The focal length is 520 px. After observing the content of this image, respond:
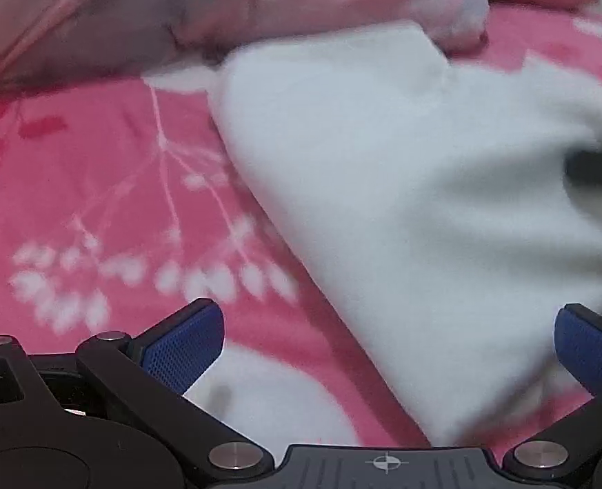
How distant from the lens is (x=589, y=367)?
0.349ft

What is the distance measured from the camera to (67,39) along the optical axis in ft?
1.36

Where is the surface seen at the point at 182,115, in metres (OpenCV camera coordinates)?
(-0.086, -0.089, 0.354)

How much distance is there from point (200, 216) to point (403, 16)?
0.34 meters

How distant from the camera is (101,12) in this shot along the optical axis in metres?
0.41

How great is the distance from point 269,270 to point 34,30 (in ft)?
1.16

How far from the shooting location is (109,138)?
1.100 feet

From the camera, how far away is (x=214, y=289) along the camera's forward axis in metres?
0.20

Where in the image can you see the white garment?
(443, 172)

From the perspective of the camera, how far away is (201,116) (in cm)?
34.4

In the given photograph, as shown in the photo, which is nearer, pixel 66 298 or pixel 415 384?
pixel 415 384

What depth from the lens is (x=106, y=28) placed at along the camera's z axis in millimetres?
421

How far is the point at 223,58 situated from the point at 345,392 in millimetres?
407

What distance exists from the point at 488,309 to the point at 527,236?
0.04 m

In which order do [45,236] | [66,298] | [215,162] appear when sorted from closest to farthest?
[66,298] < [45,236] < [215,162]

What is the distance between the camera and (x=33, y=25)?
38.6 cm

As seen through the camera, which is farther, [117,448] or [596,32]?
[596,32]

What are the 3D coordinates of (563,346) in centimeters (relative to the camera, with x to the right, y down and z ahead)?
(6.7, 2.8, 12.0)
